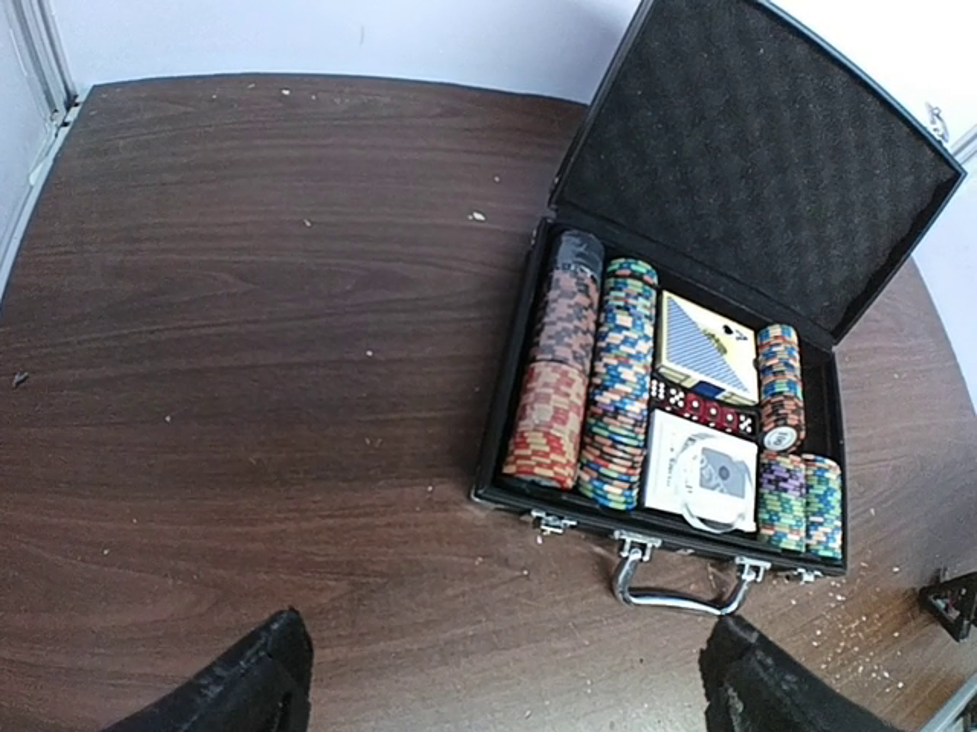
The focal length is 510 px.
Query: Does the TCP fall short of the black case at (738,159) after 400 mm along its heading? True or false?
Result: false
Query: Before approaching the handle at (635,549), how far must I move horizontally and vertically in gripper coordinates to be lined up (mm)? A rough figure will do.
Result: 76 mm right; 120 mm down
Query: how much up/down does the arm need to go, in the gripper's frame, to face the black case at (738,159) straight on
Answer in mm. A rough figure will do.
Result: 101 mm up
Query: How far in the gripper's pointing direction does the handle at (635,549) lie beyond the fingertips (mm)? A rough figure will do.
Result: roughly 156 mm
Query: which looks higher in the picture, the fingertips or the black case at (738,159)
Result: the black case at (738,159)
